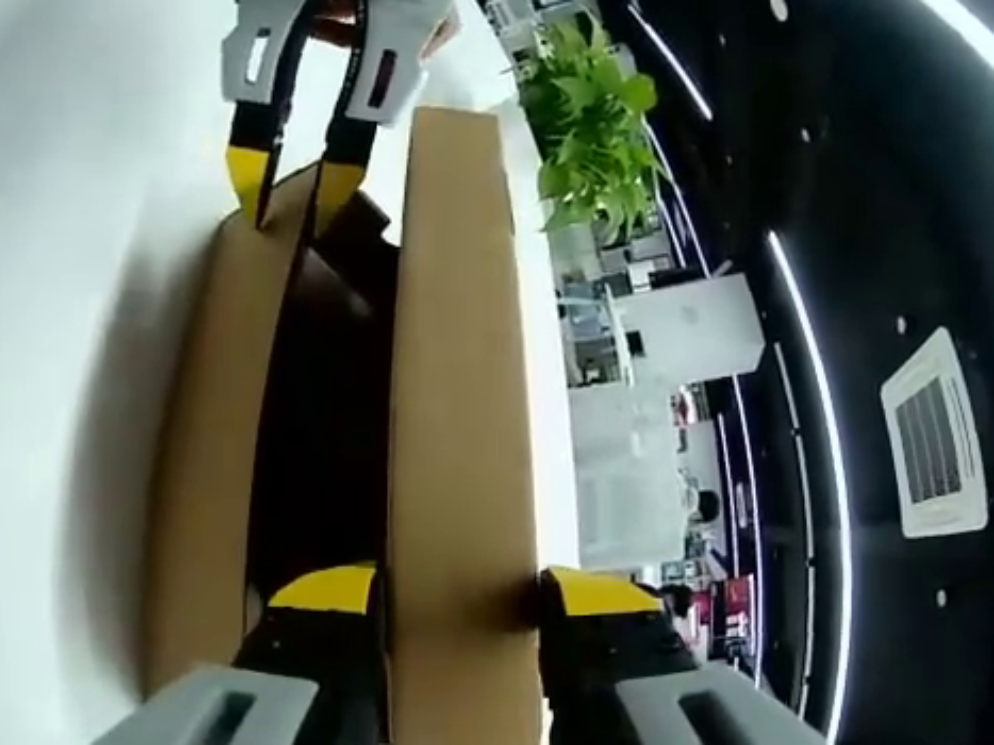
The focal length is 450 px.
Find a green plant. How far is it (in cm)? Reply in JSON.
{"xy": [594, 124], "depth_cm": 55.9}
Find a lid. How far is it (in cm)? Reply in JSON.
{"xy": [456, 382], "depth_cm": 13.0}
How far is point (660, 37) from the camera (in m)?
3.873
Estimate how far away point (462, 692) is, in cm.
9.1
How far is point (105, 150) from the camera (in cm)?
17.2
